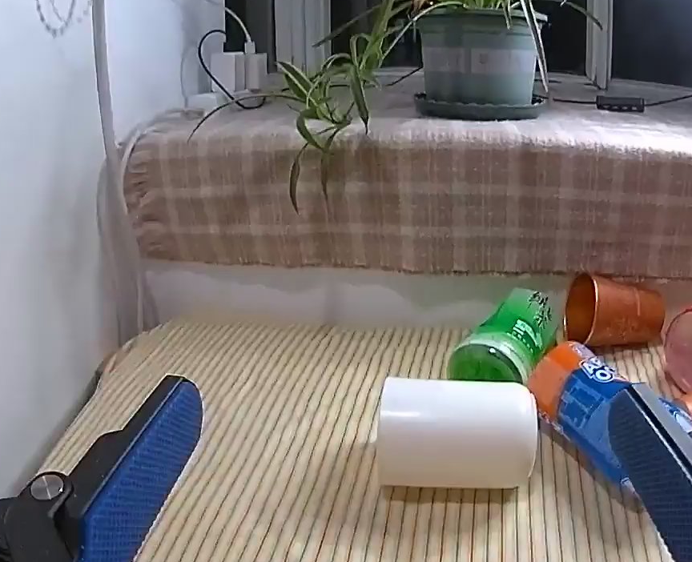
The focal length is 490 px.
[request] distance from camera to pixel (148, 319)? [cm] Roughly is fine. Format: JSON
[reply] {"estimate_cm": 54}
[request] Estimate how far from the lens pixel (381, 114) is. [cm] Roughly is fine. Format: JSON
[reply] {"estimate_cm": 50}
[request] How much farther away does pixel (636, 14) sit than pixel (339, 471)? [cm] Roughly is fine. Format: JSON
[reply] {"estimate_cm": 58}
[request] If I'm looking through this camera, how far away is pixel (602, 43)? [cm] Roughly is fine. Format: JSON
[reply] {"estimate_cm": 95}
[request] distance from camera to pixel (324, 430)? [cm] Roughly is fine. Format: JSON
[reply] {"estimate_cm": 37}
[request] What's the distance from my viewpoint to pixel (26, 230)? [cm] Roughly is fine. Format: JSON
[reply] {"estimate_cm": 37}
[request] how far pixel (324, 430) from pixel (339, 471)
[cm] Roughly is fine. Format: JSON
[reply] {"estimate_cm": 5}
[request] Pixel (148, 319) to pixel (602, 43), how far? [cm] Roughly is fine. Format: JSON
[reply] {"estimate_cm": 111}
